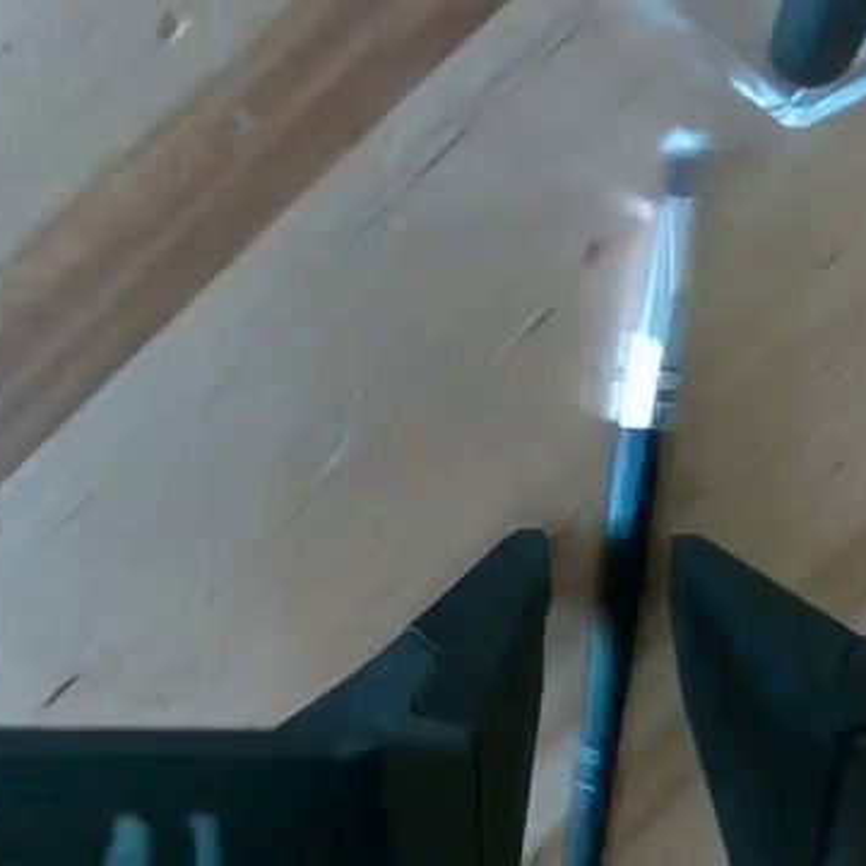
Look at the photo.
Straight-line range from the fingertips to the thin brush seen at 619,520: 1.3 cm.
